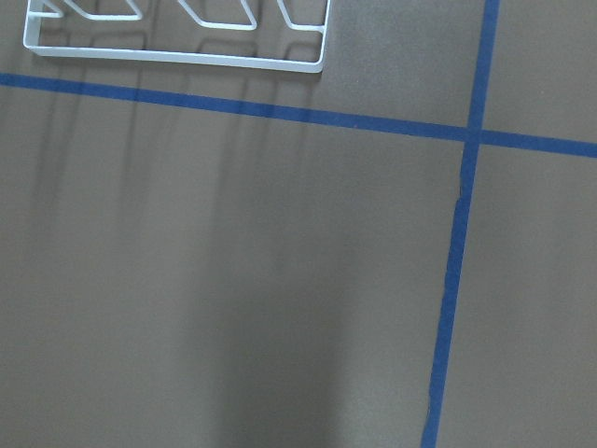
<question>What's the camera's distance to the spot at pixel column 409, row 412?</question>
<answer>About 11.7 in.</answer>
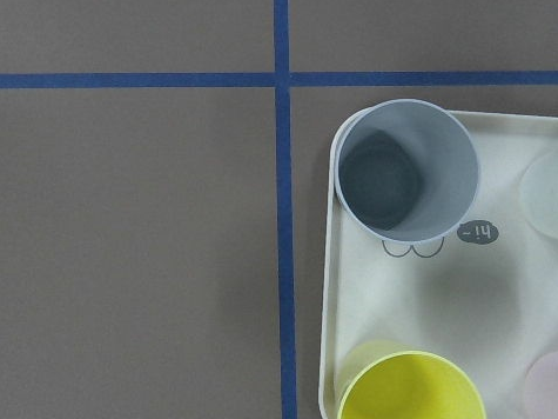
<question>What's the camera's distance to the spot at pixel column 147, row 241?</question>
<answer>About 14.4 in.</answer>
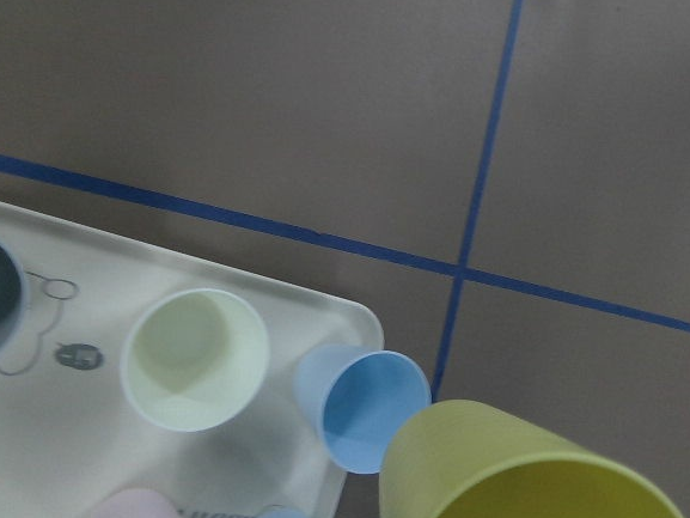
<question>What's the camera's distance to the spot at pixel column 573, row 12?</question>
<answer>About 20.1 in.</answer>
